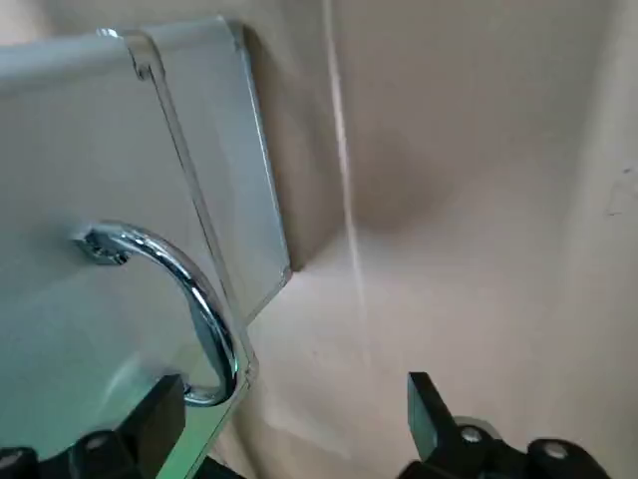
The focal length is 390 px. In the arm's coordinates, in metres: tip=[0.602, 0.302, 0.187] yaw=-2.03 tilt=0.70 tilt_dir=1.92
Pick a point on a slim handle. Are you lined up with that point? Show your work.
Slim handle: at (110, 241)
Where the gripper would land, going straight down: (433, 192)
Error right in the picture ≈ -0.122 m
Error up in the picture ≈ 0.020 m (measured parallel to the ground, though from here the point appears below the landing spot)
Picture right, in the arm's axes = (cos(yaw), sin(yaw)) = (cos(-2.03), sin(-2.03)) = (-0.443, -0.896)
Picture up, in the arm's axes = (-sin(yaw), cos(yaw)) = (0.896, -0.443)
Move = error right × picture right + error up × picture up = -0.122 × (-0.443, -0.896) + 0.020 × (0.896, -0.443) = (0.072, 0.100) m
Goal = tip + move = (0.602, 0.302) + (0.072, 0.100) = (0.674, 0.402) m
Distance to move = √(0.072² + 0.100²) = 0.123 m
Lined up (within 0.02 m)? 0.123 ≥ 0.02, so no
